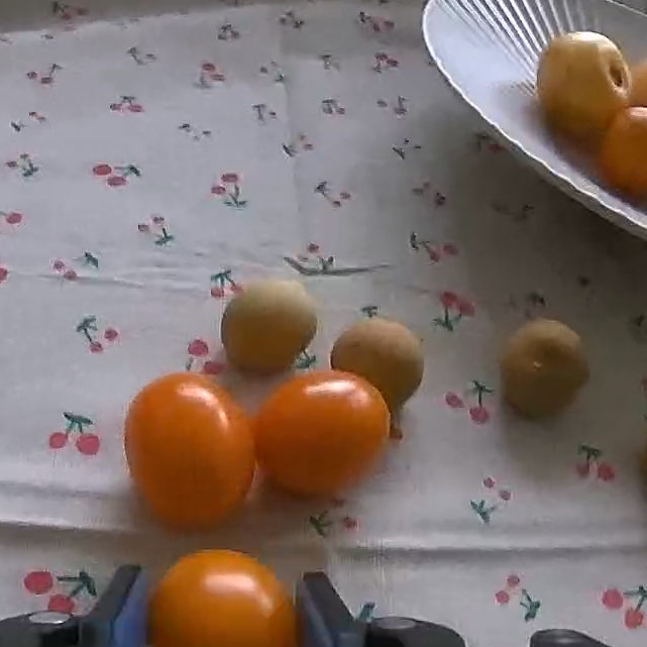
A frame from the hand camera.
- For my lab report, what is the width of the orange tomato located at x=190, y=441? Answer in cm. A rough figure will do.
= 3
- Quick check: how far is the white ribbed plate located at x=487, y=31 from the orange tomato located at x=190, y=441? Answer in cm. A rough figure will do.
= 25
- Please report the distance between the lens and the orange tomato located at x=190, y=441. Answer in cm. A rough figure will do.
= 17
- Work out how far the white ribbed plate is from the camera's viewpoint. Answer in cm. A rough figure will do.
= 29
